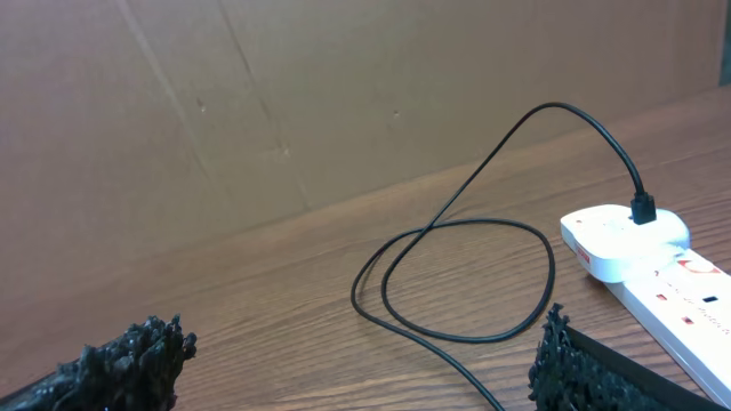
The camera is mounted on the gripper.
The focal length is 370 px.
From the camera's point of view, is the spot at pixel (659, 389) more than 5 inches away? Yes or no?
no

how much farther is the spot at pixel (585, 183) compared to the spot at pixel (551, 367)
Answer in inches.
14.3

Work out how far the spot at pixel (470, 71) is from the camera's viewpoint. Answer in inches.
22.3

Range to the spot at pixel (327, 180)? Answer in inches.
25.6

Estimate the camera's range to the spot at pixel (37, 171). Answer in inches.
25.9

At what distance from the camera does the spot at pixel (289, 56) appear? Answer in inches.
22.3

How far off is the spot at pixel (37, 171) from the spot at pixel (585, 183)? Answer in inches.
34.8

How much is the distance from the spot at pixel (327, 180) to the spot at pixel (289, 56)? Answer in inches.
8.3

